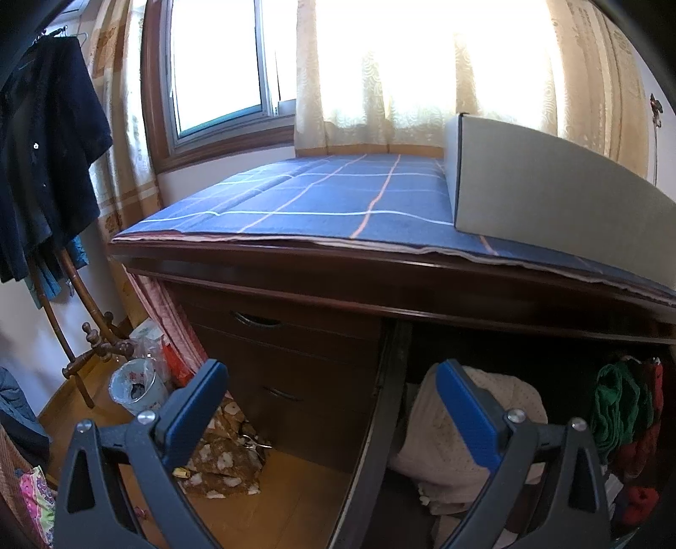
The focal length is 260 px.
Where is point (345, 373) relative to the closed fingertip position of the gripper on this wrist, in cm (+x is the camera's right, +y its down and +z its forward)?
(1.7, 6.7, 16.9)

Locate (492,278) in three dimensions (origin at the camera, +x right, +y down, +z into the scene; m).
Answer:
(0.095, -0.006, 0.132)

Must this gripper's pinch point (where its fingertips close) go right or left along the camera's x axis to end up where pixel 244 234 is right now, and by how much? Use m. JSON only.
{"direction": "left", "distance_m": 0.066}

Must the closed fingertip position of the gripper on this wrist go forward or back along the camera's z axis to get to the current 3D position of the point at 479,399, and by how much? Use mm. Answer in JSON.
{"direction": "back", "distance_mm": 56}

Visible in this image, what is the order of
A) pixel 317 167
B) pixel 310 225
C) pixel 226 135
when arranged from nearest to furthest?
pixel 310 225 < pixel 317 167 < pixel 226 135

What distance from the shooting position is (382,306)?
0.592ft

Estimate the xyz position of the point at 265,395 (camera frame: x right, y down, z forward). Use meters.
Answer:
(-0.117, 0.191, 0.423)

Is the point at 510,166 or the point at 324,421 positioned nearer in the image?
the point at 510,166

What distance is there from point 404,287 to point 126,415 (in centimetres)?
106.7

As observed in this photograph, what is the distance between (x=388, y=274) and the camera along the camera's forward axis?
156 mm

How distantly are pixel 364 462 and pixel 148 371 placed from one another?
2.942ft

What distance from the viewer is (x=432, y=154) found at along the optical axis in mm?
570

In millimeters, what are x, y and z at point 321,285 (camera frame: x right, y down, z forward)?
(-7, -2, 183)

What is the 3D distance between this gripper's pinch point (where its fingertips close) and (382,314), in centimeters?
6.9

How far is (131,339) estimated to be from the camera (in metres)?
0.873

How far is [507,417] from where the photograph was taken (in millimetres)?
61

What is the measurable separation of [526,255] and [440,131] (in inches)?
22.06

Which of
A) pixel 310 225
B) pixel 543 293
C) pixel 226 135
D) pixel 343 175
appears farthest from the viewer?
pixel 226 135

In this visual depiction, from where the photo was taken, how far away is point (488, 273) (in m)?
0.131

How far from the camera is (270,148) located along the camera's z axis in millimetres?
722

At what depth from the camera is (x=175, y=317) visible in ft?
1.303

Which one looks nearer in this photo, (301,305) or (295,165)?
(301,305)

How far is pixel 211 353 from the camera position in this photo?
40.2cm

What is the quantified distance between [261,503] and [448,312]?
74.8cm

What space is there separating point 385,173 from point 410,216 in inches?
8.01

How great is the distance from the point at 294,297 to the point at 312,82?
2.114 ft

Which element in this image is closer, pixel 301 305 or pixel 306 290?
pixel 306 290
